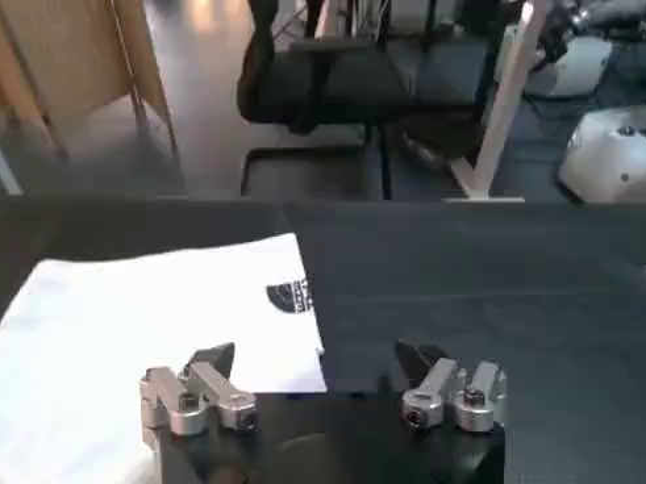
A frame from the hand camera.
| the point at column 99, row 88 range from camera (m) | 2.09 |
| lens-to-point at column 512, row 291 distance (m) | 0.28 |
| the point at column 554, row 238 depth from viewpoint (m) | 0.32 |
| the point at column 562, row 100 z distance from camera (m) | 2.44 |
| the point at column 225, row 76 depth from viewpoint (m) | 2.77 |
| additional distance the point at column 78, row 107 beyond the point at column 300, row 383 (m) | 1.77 |
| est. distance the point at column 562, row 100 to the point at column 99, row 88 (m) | 2.46 |
